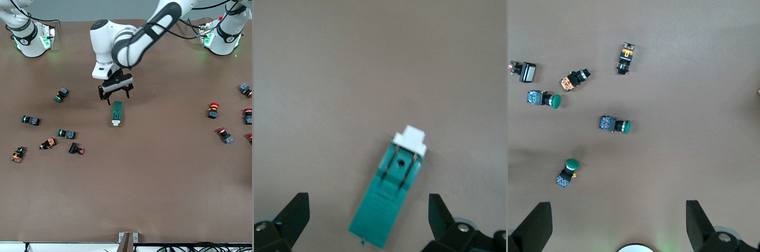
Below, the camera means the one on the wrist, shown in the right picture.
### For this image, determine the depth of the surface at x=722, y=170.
Around 66.1 cm.

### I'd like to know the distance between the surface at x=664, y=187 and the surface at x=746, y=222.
Roughly 27.9 cm.

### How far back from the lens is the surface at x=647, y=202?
Depth: 68.8 cm.

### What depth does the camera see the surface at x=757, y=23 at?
Its depth is about 56.7 cm.

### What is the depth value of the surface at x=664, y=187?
67.6 cm.

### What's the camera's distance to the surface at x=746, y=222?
About 69.8 cm from the camera.

